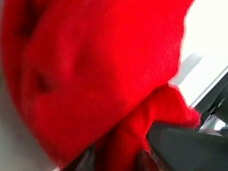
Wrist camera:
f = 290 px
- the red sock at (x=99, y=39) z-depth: 3.7 inches
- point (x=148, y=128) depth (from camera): 5.9 inches
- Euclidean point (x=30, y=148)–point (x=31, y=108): 0.9 inches
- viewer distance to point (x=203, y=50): 8.8 inches
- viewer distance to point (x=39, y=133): 4.1 inches
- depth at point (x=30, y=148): 4.3 inches
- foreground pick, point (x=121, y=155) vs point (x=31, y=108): point (x=31, y=108)
